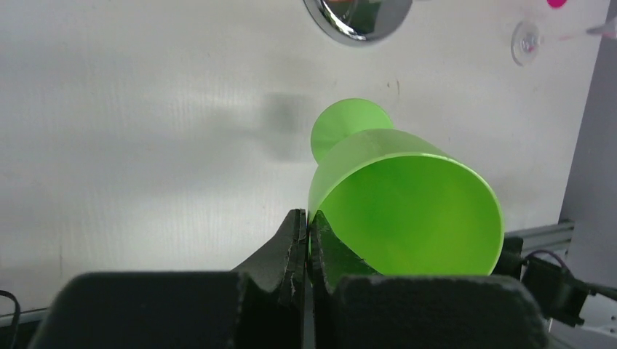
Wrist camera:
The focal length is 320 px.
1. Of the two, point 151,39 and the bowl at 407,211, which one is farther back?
I think point 151,39.
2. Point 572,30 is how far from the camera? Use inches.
Looks like 22.0 in.
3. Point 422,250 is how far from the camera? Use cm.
It's roughly 16.0 cm from the lens.
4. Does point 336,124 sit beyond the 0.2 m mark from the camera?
yes
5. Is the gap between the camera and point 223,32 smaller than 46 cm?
yes
